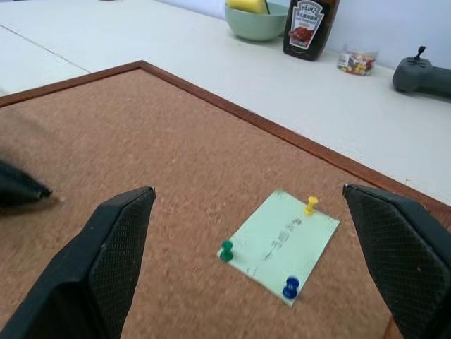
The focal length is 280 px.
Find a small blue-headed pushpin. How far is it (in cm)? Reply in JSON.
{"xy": [290, 289], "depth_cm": 14.9}
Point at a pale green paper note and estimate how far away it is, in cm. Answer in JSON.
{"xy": [279, 244], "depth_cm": 17.4}
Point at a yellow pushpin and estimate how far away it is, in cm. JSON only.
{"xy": [312, 199], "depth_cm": 19.3}
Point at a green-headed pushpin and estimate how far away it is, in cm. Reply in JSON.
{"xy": [226, 256], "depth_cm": 16.3}
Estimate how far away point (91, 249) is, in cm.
6.1
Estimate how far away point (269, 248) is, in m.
0.171
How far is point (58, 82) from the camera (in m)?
0.316
